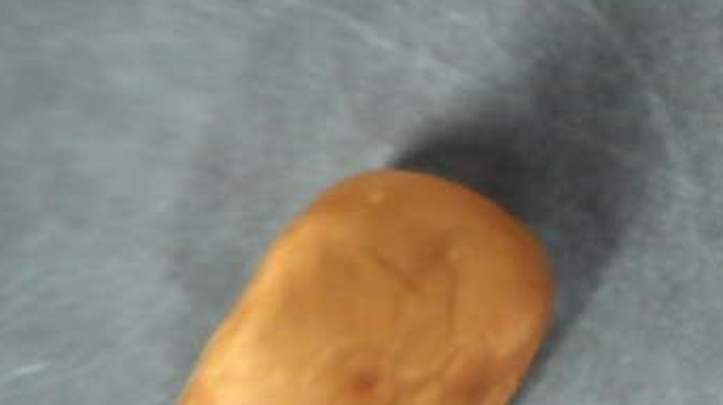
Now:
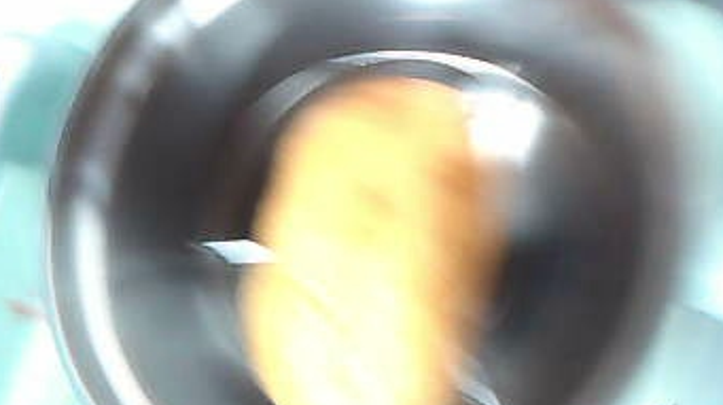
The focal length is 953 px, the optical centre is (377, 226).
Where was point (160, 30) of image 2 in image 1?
out of view
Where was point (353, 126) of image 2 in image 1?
moved
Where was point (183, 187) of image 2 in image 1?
out of view
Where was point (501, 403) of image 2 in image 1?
out of view
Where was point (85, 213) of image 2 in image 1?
out of view
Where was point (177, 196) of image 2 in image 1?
out of view
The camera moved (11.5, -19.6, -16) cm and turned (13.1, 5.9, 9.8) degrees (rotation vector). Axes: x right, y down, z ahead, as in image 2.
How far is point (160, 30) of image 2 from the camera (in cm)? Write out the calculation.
In image 1: out of view, so can't triangulate
Depth ≈ 21.3 cm
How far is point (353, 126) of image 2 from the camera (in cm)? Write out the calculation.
In image 1: it moved, so can't triangulate
Depth ≈ 21.9 cm
